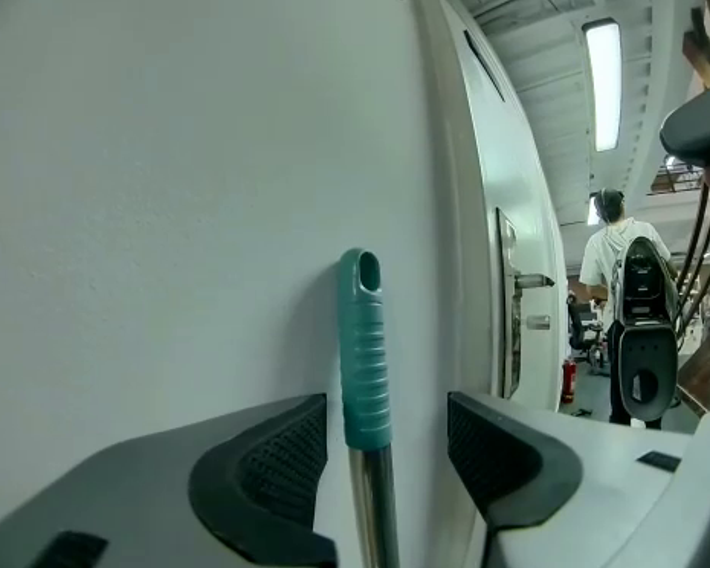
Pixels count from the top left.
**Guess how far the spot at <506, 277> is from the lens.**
Around 13 in.

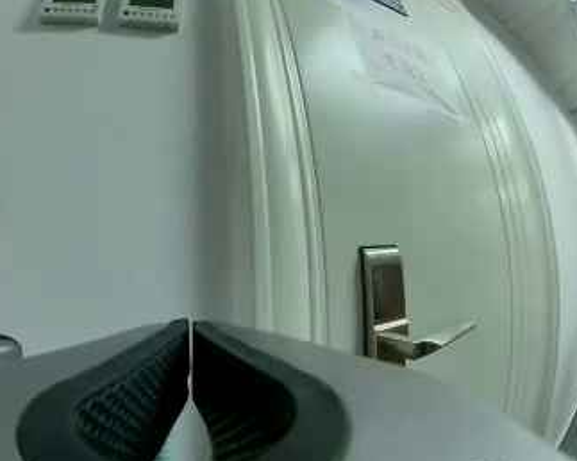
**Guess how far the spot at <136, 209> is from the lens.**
Around 9 in.

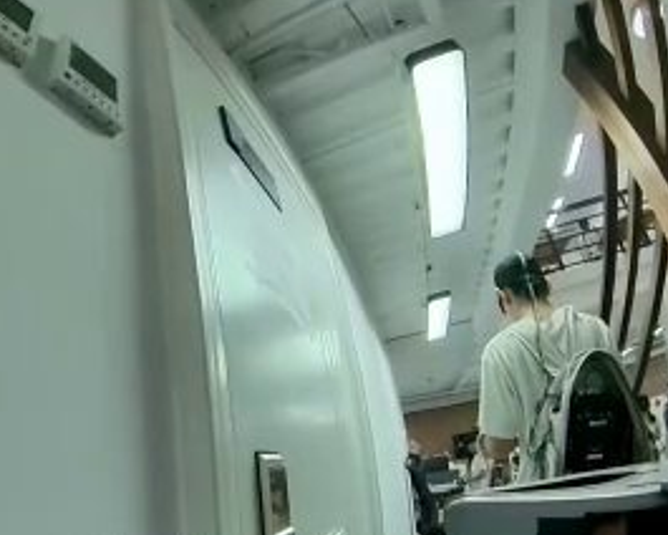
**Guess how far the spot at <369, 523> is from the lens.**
Around 43 in.

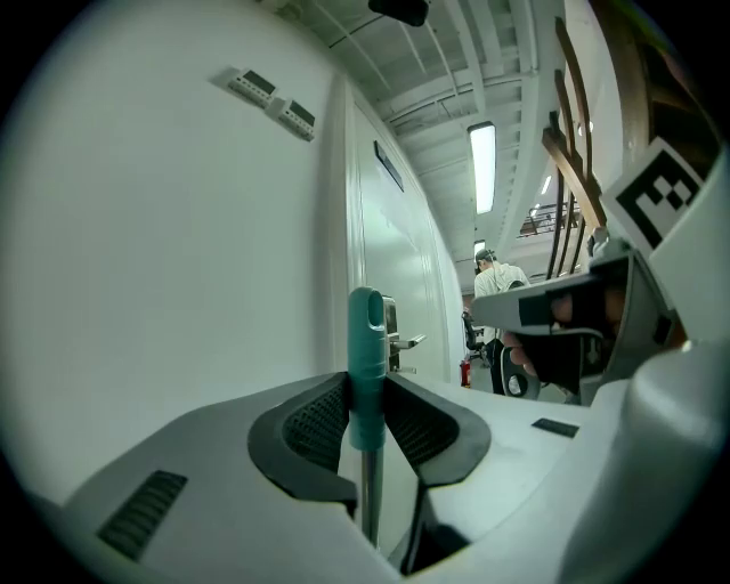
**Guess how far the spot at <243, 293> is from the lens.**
Around 7 in.

